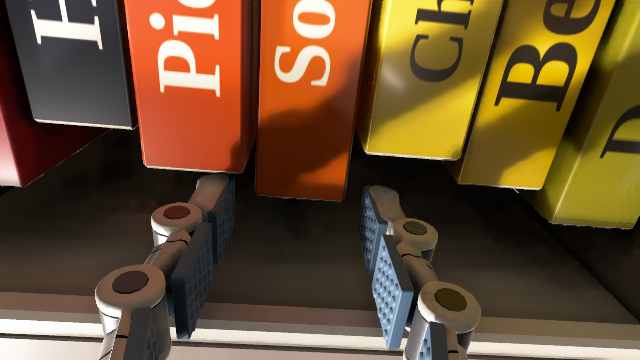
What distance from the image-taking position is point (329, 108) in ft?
0.442

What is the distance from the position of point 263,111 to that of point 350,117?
31mm

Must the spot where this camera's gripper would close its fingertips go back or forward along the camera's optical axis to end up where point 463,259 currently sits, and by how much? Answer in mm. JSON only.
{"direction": "forward", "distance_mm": 44}

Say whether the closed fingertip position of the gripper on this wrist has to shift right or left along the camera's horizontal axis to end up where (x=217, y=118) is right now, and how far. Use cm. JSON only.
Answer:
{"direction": "left", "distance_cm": 2.7}

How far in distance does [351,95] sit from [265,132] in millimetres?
34

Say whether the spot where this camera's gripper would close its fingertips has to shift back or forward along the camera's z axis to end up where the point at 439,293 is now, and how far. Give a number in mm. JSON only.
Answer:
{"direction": "back", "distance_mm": 44}

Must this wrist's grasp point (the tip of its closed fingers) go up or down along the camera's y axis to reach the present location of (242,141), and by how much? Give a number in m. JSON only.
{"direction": "up", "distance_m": 0.031}

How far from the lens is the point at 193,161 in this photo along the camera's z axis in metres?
0.136

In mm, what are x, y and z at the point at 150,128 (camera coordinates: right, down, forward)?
(-58, -18, 130)

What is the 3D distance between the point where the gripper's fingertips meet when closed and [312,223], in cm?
6.0

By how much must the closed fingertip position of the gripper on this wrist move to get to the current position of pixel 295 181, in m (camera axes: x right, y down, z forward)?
(-0.001, -0.017, 0.008)

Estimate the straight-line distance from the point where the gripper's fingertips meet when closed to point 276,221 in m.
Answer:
0.060

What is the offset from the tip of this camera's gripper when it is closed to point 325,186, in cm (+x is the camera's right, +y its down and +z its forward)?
(1.0, -1.5, 1.0)

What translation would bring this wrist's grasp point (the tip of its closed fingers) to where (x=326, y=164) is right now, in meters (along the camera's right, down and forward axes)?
(0.011, -0.023, 0.006)

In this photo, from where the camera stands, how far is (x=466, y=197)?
24.4 cm

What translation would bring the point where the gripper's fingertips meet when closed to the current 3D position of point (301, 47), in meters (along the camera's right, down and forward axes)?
(0.002, -0.061, -0.013)

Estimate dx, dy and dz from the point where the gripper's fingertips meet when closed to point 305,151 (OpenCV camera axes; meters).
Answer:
(0.003, -0.028, 0.003)

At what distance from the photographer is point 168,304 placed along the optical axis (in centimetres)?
10.5

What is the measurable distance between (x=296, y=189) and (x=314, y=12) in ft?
0.210

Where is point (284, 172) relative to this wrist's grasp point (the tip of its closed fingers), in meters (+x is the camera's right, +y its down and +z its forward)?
(-0.005, -0.020, 0.007)
